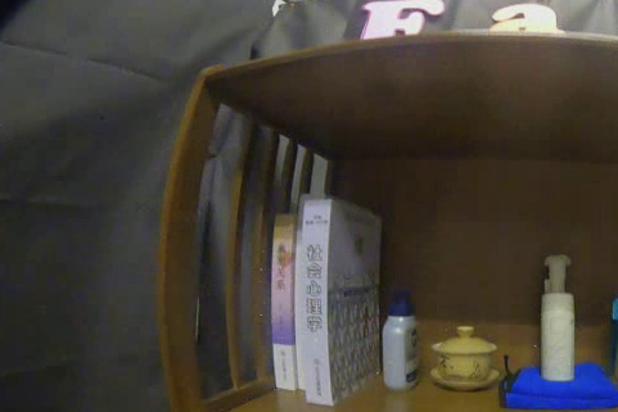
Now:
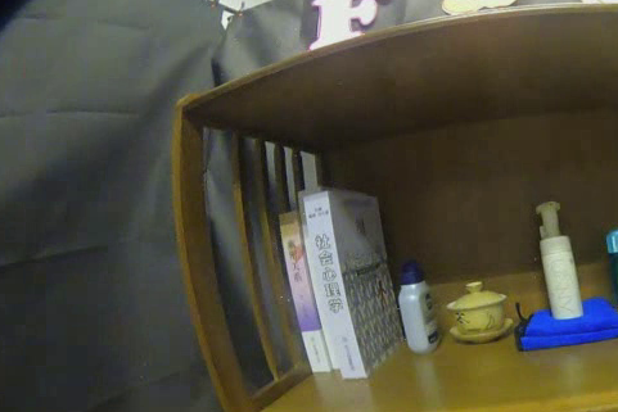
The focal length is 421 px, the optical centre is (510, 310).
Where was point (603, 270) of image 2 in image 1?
[603, 335]
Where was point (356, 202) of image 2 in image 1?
[359, 218]
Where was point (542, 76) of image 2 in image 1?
[584, 119]
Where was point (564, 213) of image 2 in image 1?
[573, 270]
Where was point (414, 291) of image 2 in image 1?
[400, 325]
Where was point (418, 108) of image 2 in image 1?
[447, 131]
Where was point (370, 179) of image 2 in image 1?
[379, 197]
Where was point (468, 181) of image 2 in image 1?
[480, 218]
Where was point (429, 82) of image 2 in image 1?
[466, 105]
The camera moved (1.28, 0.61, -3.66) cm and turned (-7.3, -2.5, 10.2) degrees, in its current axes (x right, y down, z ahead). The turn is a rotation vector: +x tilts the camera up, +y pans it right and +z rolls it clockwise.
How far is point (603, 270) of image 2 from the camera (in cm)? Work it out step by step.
Same point in image 1: (603, 335)
Lens distortion: too large to triangulate
Estimated depth ≈ 64.6 cm
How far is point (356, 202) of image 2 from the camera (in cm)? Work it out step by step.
Same point in image 1: (359, 218)
Lens distortion: too large to triangulate
Estimated depth ≈ 51.2 cm
